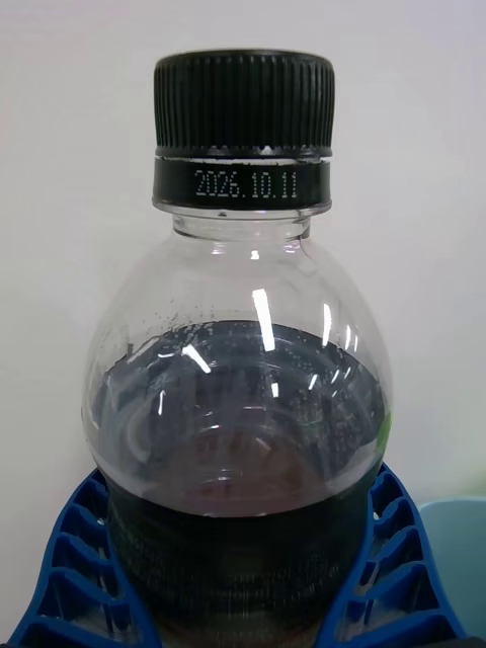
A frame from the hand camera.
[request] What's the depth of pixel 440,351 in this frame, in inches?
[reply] 10.4 inches
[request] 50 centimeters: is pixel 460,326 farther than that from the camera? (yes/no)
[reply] No
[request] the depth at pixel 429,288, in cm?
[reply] 24.1 centimeters
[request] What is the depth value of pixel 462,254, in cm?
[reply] 24.3 centimeters
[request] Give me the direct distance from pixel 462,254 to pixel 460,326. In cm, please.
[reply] 5.0 centimeters
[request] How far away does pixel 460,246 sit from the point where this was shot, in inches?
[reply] 9.4 inches
